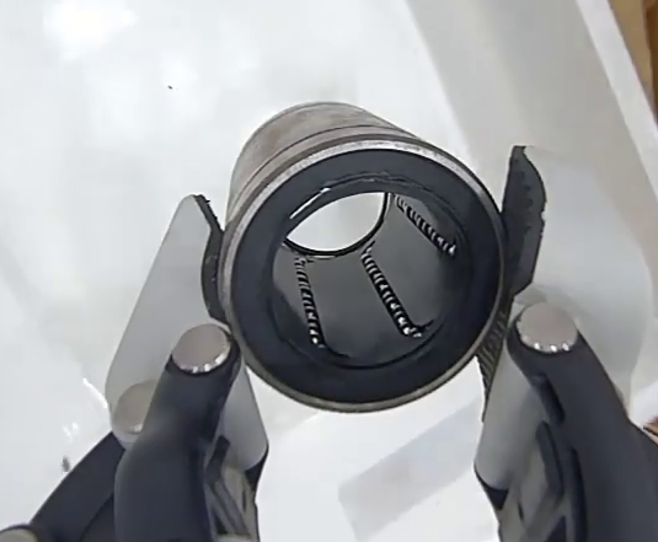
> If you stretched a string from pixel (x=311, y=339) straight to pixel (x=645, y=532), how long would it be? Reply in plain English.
Around 5.6 cm.
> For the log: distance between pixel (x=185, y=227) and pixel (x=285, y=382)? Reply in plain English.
The distance is about 3.3 cm.
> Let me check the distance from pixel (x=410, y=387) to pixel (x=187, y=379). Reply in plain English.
Looks like 3.5 cm.
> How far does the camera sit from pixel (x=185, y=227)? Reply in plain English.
About 10.9 cm.
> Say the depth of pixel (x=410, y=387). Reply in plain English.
About 10.0 cm from the camera.
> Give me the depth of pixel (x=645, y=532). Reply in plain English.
That's 6.2 cm.
